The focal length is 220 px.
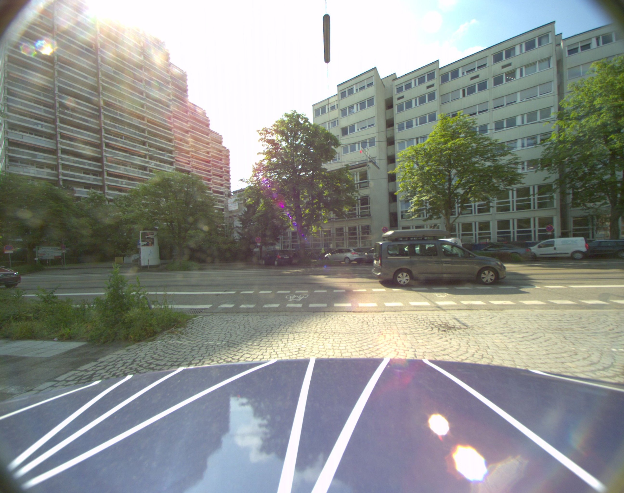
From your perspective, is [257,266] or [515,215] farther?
[515,215]

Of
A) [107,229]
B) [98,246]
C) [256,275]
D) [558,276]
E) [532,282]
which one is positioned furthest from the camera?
[98,246]

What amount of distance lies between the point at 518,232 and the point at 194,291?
3381 cm

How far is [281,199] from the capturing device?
17.6 meters

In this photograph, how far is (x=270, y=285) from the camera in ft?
34.1

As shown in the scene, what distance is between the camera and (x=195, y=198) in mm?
22670

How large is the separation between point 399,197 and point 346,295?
27.5 m

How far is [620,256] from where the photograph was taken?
1548 cm

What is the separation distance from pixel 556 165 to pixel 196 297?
36.3 metres

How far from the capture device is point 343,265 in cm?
1705

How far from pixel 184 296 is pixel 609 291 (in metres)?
14.0

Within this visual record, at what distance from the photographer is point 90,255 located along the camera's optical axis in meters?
37.4

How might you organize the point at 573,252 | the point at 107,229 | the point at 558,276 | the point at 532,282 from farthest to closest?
the point at 107,229
the point at 573,252
the point at 558,276
the point at 532,282

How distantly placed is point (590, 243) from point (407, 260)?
61.3ft

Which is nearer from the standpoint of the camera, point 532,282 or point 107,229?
point 532,282

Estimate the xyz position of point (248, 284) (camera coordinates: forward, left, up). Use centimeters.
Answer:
(1068, 316, -174)

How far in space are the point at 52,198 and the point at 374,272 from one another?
40.4 meters

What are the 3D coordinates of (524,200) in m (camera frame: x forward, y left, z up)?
(28.70, -27.62, 6.33)

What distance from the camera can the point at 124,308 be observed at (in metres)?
4.23

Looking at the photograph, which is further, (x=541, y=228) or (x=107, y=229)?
(x=107, y=229)

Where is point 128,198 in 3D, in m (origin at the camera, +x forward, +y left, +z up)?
(37.88, 31.98, 8.76)

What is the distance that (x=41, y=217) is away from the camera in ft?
77.1

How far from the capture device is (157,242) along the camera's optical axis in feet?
75.8
